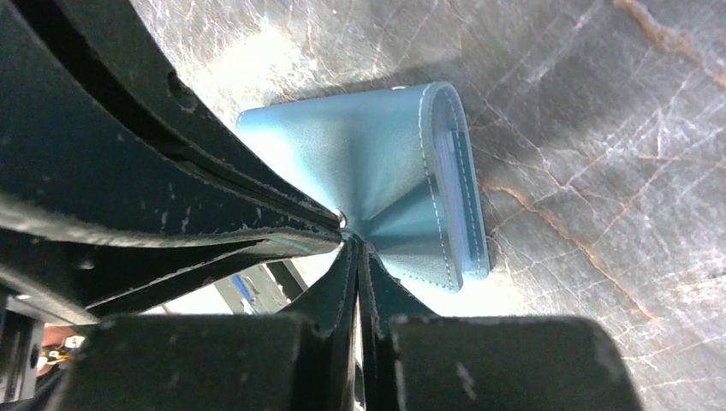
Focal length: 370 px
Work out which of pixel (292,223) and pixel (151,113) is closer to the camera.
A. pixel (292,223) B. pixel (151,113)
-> B
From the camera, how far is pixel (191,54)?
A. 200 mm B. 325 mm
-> A
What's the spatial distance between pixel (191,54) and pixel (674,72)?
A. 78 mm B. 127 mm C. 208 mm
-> C
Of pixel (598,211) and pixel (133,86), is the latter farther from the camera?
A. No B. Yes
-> A
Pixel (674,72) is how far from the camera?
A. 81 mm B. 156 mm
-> A
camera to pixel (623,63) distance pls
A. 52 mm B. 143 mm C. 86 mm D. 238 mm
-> C
